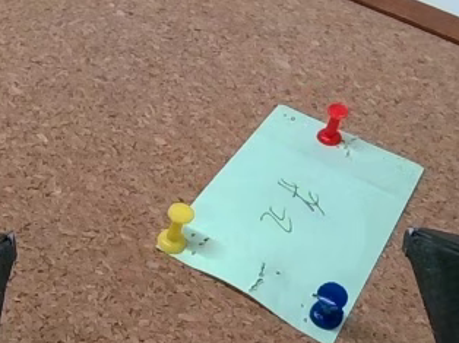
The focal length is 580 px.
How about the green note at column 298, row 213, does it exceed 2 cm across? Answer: Yes
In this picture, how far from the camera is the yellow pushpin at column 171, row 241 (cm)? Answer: Estimated at 15 cm.
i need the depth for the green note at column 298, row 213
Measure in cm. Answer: Depth: 16 cm.
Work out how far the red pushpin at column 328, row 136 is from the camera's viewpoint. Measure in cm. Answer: Approximately 18 cm.
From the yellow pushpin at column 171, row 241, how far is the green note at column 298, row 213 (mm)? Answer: 38 mm
